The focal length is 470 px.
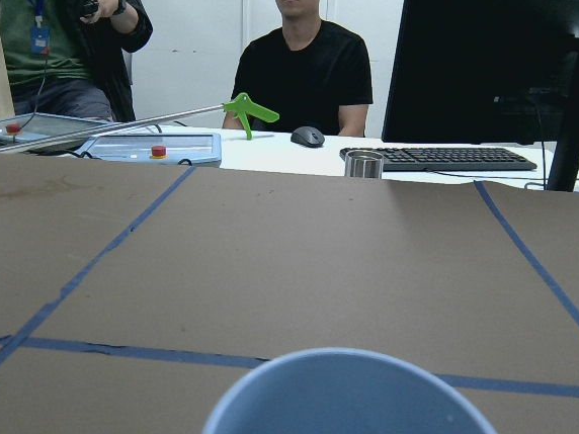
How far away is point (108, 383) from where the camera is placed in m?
0.278

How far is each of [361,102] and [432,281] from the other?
1.206 meters

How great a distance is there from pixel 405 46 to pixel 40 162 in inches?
21.20

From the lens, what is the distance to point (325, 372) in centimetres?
14.8

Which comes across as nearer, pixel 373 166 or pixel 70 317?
pixel 70 317

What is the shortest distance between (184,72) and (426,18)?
81.57 inches

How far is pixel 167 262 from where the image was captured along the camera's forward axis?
16.52 inches

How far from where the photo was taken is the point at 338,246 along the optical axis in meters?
0.460

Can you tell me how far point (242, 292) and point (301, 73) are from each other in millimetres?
1275

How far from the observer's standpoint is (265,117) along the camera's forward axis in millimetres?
1276

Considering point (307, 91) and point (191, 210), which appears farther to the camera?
point (307, 91)

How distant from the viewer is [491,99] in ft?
2.350

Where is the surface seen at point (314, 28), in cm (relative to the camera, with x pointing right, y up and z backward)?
(8.1, 61.6, -153.9)

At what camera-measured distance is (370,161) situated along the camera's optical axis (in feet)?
2.243

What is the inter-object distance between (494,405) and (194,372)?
18.1cm

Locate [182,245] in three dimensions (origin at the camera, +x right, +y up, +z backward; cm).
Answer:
(-10.2, -2.7, -45.0)

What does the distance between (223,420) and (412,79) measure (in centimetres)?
63.4

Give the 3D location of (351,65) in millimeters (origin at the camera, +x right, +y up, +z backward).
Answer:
(199, 485, -1498)

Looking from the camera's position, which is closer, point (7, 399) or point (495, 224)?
point (7, 399)

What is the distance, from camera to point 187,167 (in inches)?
26.36

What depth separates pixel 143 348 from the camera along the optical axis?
31.0 centimetres

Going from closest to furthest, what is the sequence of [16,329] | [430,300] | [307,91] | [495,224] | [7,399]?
[7,399], [16,329], [430,300], [495,224], [307,91]

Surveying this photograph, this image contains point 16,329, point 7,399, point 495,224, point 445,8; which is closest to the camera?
point 7,399
